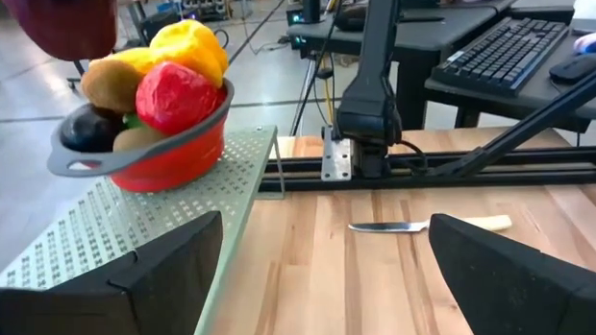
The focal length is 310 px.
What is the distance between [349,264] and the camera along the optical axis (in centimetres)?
40.6

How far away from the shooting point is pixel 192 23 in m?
0.36

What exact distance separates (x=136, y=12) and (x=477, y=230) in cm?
484.1

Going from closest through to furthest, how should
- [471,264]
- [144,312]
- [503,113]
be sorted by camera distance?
[144,312] → [471,264] → [503,113]

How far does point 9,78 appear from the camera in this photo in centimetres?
434.5

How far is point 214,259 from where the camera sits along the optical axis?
9.9 centimetres

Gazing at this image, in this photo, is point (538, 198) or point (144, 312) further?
point (538, 198)

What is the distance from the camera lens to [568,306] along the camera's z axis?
5.8 cm

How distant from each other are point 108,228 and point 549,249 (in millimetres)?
518

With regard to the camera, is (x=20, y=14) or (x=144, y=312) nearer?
(x=144, y=312)

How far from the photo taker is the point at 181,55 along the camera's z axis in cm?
33.5

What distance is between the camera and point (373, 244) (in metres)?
0.43

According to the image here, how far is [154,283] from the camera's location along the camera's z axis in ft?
0.21

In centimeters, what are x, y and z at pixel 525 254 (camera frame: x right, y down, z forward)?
(5.4, 2.1, 7.2)

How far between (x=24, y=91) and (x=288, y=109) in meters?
3.54

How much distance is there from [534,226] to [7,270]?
0.61 m

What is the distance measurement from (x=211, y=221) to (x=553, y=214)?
0.51 metres

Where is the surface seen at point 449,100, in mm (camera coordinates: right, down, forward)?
(328, -146, 672)

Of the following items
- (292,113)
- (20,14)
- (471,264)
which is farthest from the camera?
(292,113)

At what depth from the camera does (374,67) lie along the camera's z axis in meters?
0.43

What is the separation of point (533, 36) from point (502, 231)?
22.72 inches

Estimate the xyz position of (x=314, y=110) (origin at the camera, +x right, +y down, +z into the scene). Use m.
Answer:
(0.139, -0.471, 2.595)
